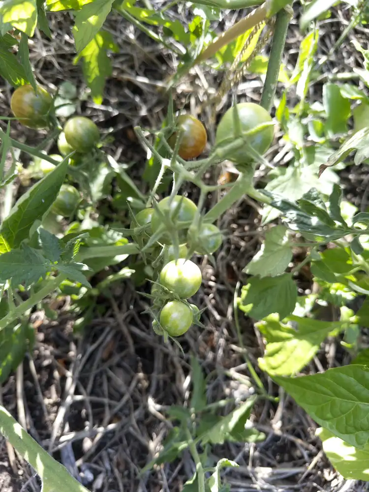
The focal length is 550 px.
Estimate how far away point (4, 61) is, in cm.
33.1
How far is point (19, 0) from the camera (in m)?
0.270
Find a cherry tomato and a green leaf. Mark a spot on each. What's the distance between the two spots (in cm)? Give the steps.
Cherry tomato: pixel (247, 124), depth ~ 26.1 cm
Green leaf: pixel (293, 343), depth ~ 42.4 cm
Difference across the image ~ 14.3 cm
Depth difference = 42.4 - 26.1 = 16.3 cm
Total distance = sqrt(difference across the image**2 + depth difference**2) = sqrt(14.3**2 + 16.3**2) = 21.7 cm
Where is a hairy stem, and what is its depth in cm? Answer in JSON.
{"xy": [275, 59], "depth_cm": 33.1}
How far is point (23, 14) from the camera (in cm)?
26.6
